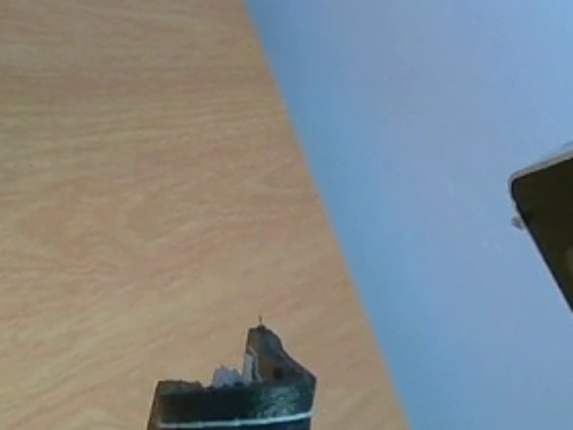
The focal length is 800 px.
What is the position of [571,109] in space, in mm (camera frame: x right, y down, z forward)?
(202, -74, 590)

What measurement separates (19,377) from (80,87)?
19.2 centimetres

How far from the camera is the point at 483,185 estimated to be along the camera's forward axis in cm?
63.2

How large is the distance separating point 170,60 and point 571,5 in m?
0.283

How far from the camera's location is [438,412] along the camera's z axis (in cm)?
68.2

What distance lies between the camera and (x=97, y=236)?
464mm

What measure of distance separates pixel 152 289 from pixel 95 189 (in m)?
0.070

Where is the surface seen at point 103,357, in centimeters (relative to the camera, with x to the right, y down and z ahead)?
(-10.2, 7.9, 43.7)

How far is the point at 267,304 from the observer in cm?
56.1

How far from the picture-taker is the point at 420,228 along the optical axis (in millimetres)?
663

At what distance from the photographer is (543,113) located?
0.601 meters

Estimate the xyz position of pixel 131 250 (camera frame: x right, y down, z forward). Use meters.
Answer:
(-0.094, 0.022, 0.482)

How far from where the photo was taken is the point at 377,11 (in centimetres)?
65.4

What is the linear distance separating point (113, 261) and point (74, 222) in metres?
0.033

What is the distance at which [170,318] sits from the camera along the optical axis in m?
0.487

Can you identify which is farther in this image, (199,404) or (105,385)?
(105,385)

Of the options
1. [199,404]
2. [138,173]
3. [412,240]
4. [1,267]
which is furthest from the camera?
[412,240]

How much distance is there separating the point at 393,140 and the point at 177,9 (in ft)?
0.666

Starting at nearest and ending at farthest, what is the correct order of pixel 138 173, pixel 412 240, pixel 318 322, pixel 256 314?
pixel 138 173 < pixel 256 314 < pixel 318 322 < pixel 412 240

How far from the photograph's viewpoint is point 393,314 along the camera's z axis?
0.687 m

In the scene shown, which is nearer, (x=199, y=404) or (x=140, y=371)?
(x=199, y=404)

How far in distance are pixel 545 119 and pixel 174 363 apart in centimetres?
32.4

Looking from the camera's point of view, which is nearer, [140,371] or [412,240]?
[140,371]
